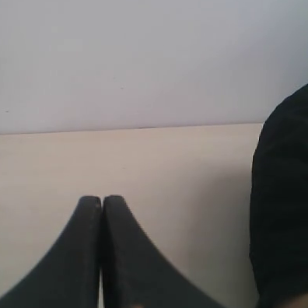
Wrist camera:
**Question:** From the fingertips, how far forward (along the gripper axis) is the black sleeve at (303,202)?
1) 754 millimetres
2) 159 millimetres
3) 73 millimetres
4) 347 millimetres
**Answer:** 2) 159 millimetres

**Question:** sideways move needed to align with the black sleeve at (303,202)?
1) right 160 millimetres
2) left 160 millimetres
**Answer:** 1) right 160 millimetres

